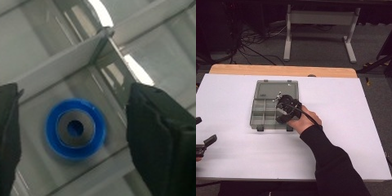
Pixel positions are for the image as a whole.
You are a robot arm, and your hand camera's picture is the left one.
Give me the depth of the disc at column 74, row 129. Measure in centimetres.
Around 14.2 centimetres.
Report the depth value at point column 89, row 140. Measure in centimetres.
The camera is 14.1 centimetres from point column 89, row 140.
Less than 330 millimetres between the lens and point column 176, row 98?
yes
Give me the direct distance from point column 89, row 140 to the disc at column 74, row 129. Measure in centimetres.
About 0.9 centimetres, straight-line.
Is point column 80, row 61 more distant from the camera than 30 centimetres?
no
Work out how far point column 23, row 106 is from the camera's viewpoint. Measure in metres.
I'd estimate 0.144 metres.
